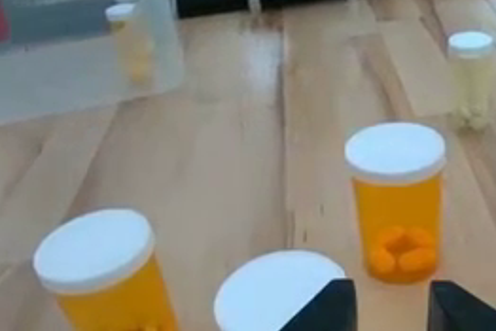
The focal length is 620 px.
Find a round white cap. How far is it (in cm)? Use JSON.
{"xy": [392, 150], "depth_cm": 27.2}
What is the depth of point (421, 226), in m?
0.283
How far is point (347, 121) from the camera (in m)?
0.449
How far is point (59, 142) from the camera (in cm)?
46.9
